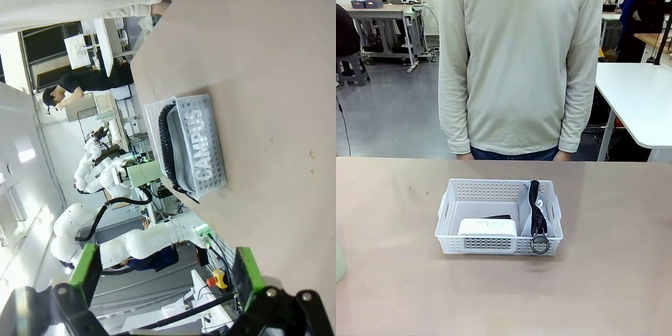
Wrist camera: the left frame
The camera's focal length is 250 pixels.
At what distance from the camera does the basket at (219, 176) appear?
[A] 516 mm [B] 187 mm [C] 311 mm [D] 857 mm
[A] 516 mm
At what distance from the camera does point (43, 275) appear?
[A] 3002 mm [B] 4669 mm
[A] 3002 mm
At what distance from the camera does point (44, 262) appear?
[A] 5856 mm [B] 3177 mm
[B] 3177 mm
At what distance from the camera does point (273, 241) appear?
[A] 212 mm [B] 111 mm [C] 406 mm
[C] 406 mm
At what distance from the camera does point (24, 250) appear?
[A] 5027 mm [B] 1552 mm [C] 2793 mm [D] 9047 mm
[C] 2793 mm
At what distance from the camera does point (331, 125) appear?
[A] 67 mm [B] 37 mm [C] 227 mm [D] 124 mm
[C] 227 mm
